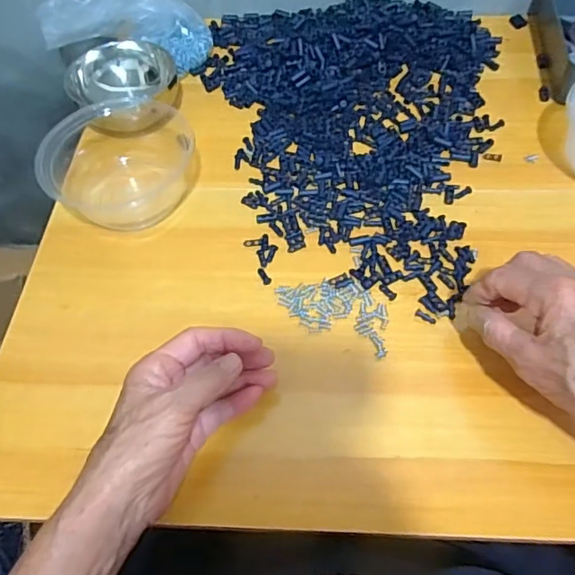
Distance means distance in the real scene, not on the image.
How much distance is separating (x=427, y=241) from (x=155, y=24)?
38.4 cm

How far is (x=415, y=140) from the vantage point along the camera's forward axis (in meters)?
0.52

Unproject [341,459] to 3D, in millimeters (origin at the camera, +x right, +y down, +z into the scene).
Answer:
(38, 118, 364)

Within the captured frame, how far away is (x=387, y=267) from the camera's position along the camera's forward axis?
0.45 metres

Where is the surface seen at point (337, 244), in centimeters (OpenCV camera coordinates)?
(4.4, -4.0, 46.1)

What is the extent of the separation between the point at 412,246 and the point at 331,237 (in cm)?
7.1

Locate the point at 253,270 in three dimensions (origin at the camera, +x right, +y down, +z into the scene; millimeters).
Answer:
(-29, -16, 450)

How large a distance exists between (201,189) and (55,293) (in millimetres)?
163

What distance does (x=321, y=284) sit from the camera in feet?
1.44

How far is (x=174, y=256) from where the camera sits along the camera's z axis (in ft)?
1.53

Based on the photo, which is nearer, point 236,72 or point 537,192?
point 537,192

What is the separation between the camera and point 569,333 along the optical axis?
30.6 cm

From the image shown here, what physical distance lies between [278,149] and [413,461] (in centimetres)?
32.2

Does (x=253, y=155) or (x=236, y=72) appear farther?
(x=236, y=72)

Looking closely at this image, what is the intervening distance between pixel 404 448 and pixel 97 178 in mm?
356

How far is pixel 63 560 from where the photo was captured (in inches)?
11.11

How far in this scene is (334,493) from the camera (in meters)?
0.35

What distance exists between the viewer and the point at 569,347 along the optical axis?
0.30 m

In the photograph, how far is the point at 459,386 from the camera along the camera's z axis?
0.39m

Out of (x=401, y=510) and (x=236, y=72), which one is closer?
(x=401, y=510)

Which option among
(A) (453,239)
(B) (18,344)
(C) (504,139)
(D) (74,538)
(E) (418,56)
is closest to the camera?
(D) (74,538)

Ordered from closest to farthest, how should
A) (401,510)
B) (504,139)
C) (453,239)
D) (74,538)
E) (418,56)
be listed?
(74,538) → (401,510) → (453,239) → (504,139) → (418,56)

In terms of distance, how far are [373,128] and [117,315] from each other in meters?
0.31
